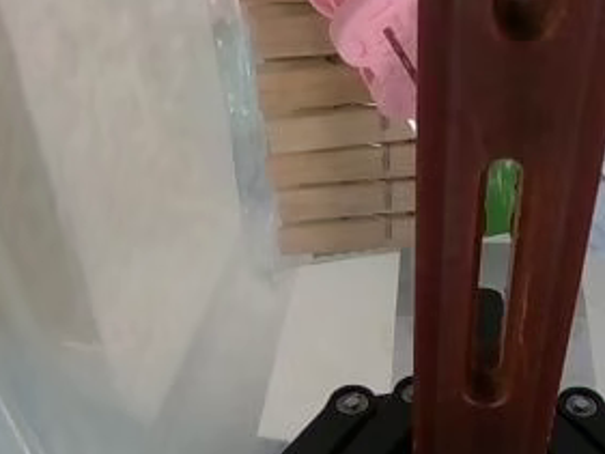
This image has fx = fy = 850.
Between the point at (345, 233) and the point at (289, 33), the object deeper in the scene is the point at (345, 233).
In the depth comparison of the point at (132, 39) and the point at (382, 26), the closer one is the point at (382, 26).
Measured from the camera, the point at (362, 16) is 8 in away.
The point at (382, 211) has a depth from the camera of 11 in.
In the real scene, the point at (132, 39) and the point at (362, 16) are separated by 4 in, point to point.
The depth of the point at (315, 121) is 10 in.
